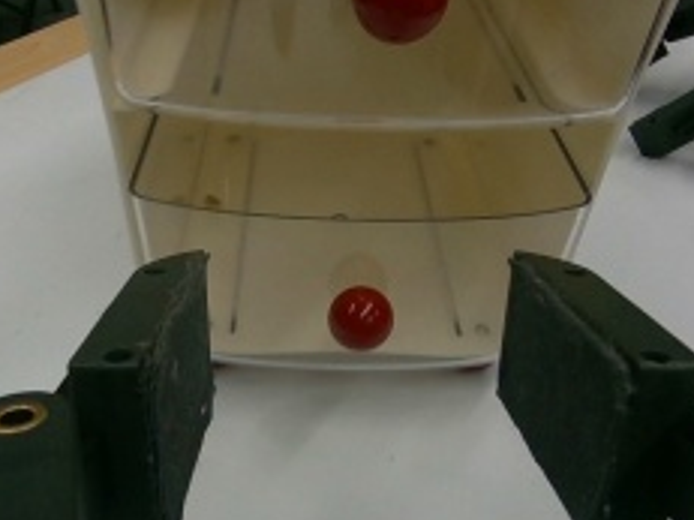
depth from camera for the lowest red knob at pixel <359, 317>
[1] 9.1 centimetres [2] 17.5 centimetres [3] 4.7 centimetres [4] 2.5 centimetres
[2] 17.5 centimetres
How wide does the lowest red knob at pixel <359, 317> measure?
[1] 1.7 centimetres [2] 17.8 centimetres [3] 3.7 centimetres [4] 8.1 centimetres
[1] 1.7 centimetres
